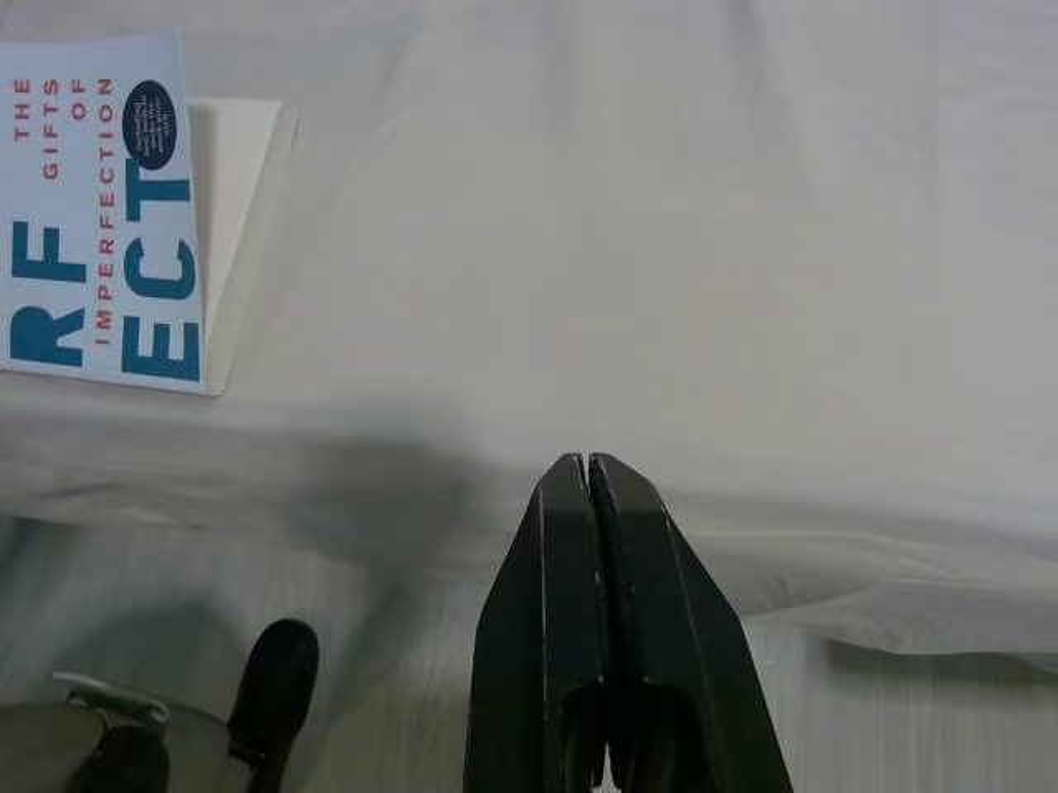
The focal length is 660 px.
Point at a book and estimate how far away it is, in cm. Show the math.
Position in the image: (103, 213)
Edges: (147, 35), (147, 385)
Size in the image = 385 - 35 = 350 px
True size ≈ 14.7 cm
Depth = focal length · true size / size in the image = 660 · 14.7 / 350 = 27.7 cm
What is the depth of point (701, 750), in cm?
6.1
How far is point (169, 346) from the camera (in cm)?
29.2
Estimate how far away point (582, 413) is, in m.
0.279
